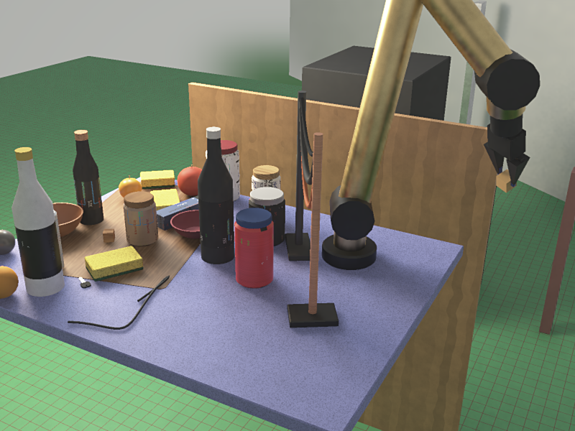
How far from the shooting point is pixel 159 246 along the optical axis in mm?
1564

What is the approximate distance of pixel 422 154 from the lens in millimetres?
1811

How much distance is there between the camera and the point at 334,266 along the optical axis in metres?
1.482

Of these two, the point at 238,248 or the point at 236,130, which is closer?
the point at 238,248

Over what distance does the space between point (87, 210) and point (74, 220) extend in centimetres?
7.5

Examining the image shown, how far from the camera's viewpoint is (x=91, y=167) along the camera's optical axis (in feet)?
5.291

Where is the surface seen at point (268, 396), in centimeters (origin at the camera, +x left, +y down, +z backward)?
(3.1, 29.5, -109.8)

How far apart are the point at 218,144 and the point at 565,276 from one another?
7.703 ft

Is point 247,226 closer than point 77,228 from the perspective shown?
Yes

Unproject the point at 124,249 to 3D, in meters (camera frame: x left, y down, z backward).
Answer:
(0.361, 0.076, -1.490)

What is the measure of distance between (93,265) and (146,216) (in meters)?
0.174

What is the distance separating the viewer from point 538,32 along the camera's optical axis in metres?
3.938

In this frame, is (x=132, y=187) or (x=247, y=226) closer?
(x=247, y=226)

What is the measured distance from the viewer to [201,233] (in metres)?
1.482

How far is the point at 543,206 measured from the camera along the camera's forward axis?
392.7 centimetres

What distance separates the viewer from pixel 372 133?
1368 millimetres

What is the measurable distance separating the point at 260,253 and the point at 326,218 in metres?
0.392
